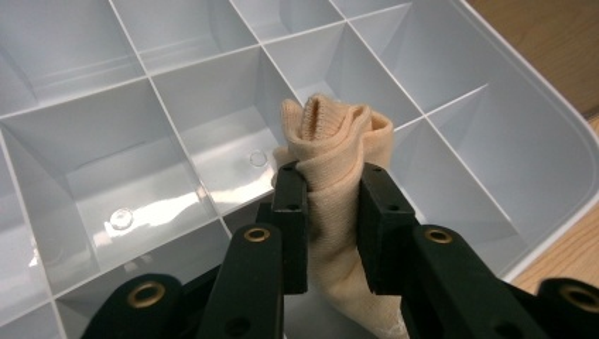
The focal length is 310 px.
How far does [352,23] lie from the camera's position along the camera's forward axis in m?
0.196

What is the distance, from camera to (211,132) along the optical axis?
20.1 cm

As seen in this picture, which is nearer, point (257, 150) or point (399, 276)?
point (399, 276)

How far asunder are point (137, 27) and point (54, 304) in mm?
170

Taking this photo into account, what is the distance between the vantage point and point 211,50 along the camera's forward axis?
0.232m

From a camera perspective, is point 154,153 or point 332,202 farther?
point 154,153

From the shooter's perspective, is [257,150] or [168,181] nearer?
[168,181]

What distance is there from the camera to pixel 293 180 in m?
0.088

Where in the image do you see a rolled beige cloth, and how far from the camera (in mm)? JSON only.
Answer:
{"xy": [339, 141], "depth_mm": 88}

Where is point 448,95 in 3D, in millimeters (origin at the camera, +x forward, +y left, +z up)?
(218, -106, 53)

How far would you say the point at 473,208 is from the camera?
167 mm

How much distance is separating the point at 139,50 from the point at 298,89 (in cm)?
11.4

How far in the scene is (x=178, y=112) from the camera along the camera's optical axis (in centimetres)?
18.0

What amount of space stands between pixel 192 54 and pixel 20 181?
145mm

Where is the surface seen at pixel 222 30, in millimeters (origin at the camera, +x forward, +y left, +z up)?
(209, 53, 95)

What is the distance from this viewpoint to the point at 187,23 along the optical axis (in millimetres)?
214

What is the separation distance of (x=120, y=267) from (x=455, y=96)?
221mm

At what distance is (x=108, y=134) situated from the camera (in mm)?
165
